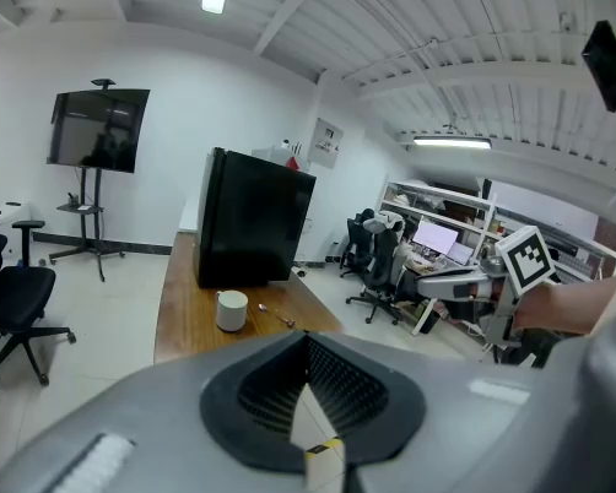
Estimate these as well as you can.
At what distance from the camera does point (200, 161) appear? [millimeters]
1792 millimeters
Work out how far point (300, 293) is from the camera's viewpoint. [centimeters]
79.4 centimeters
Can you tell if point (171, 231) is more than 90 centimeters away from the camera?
yes
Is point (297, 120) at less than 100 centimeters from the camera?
no
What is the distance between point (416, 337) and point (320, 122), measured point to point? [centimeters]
290.1 centimeters
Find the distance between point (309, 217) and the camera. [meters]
2.629 meters
